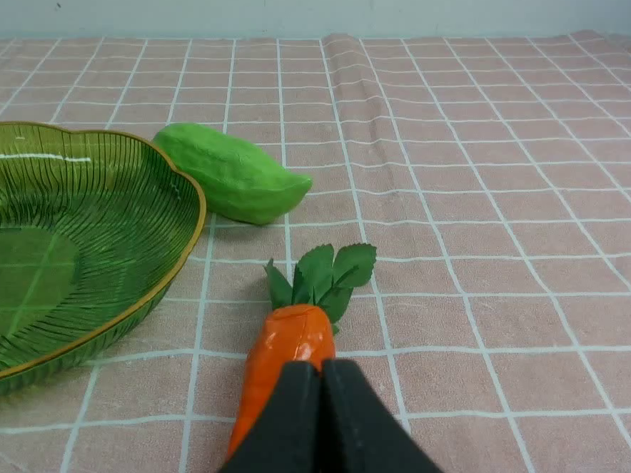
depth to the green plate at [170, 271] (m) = 0.313
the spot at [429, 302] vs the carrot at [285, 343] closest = carrot at [285, 343]
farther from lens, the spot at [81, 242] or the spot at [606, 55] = spot at [606, 55]
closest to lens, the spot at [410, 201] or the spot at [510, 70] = spot at [410, 201]
